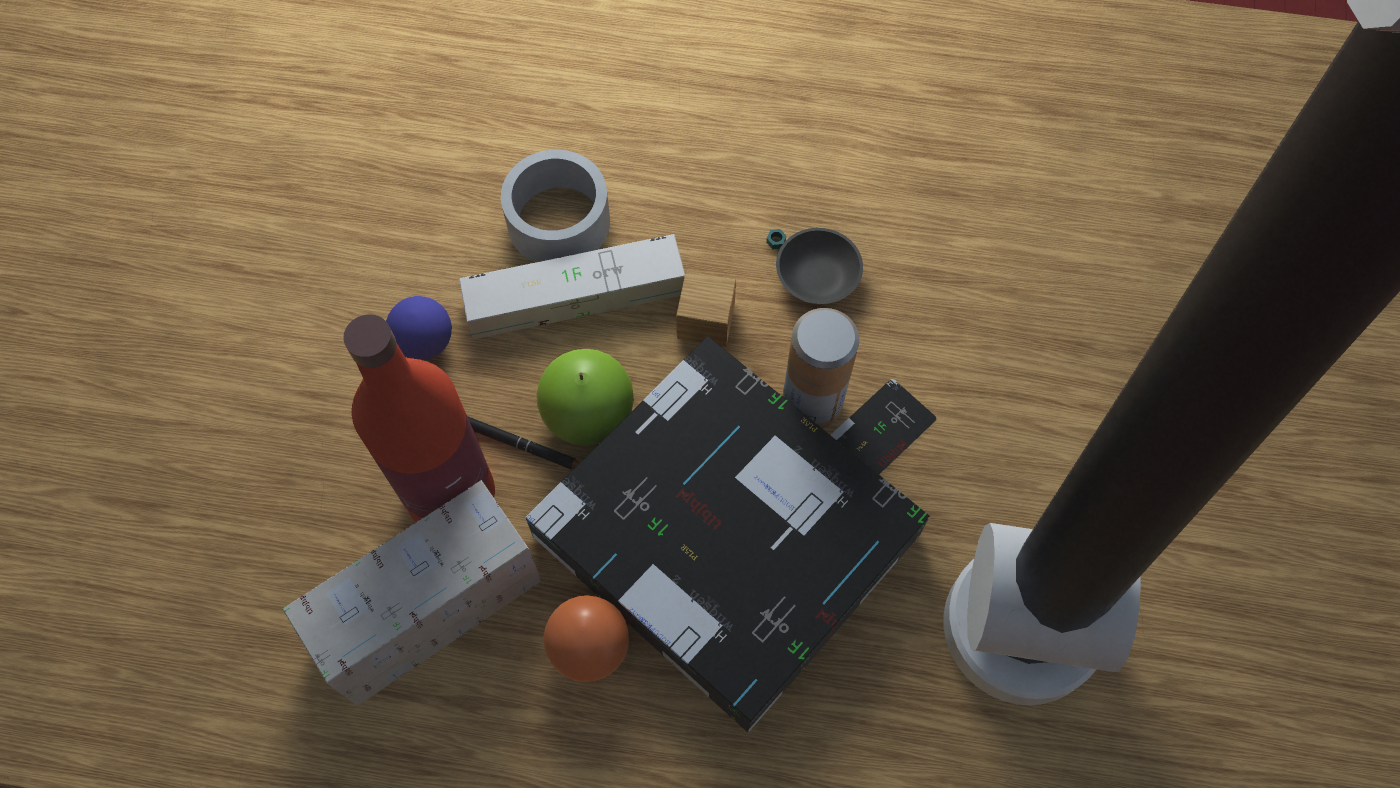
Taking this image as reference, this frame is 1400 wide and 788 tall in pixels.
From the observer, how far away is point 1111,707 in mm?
1021

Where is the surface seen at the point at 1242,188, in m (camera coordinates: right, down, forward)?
(0.513, -0.194, 1.217)

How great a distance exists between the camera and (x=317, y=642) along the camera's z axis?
946 millimetres

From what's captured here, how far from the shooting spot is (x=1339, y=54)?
0.476m

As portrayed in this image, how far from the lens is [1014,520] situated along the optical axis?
108.4cm

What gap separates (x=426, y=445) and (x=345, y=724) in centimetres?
26.4

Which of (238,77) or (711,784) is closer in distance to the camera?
(711,784)

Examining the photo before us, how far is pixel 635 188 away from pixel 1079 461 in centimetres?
57.7

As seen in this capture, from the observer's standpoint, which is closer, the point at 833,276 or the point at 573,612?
the point at 573,612

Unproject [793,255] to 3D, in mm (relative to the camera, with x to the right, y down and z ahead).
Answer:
(86, -127, 1176)

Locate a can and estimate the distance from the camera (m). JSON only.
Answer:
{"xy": [821, 364], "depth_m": 0.996}

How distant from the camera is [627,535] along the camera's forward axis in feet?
3.352

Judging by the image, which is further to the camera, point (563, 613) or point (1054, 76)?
point (1054, 76)

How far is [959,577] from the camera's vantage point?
1.031m

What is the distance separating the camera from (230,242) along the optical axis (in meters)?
1.190

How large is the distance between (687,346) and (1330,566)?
22.52 inches

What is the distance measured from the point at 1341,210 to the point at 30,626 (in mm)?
999

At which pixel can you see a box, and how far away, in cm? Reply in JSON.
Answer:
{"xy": [572, 286], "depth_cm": 113.2}

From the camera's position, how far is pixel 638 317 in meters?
1.160
